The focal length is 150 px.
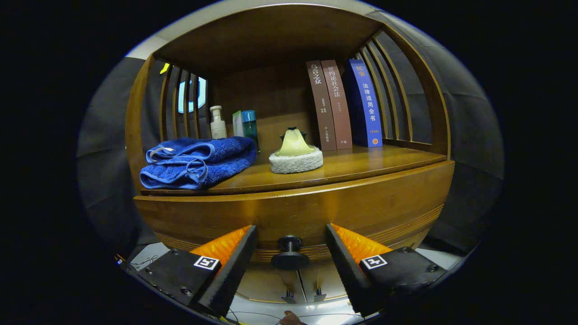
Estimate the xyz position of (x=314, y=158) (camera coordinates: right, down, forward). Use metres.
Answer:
(0.029, -0.014, 0.181)

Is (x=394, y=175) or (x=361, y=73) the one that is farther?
(x=361, y=73)

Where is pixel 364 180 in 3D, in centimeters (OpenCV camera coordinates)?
(7.1, 1.3, 13.3)

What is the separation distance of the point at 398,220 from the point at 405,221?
0.057ft

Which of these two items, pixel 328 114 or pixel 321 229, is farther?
pixel 328 114

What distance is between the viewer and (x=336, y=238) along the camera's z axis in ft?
0.340

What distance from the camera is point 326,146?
1.065 feet

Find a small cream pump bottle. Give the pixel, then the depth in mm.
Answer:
(218, 123), 365 mm

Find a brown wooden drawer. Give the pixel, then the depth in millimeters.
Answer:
(293, 212), 130 millimeters

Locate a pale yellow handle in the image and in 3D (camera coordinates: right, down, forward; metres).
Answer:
(294, 143), at (0.003, -0.037, 0.187)

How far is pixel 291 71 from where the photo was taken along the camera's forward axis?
0.422 meters

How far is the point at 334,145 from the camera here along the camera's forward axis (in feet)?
1.055

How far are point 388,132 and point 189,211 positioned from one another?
447 millimetres

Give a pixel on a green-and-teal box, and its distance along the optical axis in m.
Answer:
(244, 125), 0.365 m

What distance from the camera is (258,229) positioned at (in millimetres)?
135

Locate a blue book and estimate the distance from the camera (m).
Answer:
(365, 106), 0.277 m

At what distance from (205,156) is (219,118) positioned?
0.861ft

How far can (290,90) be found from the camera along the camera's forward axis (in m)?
0.443

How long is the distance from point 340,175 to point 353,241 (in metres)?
0.076

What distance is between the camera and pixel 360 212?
0.130m

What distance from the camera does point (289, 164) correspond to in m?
0.177

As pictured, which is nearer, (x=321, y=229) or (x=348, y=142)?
(x=321, y=229)

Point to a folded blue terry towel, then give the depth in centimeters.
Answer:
(198,162), 15.2 centimeters
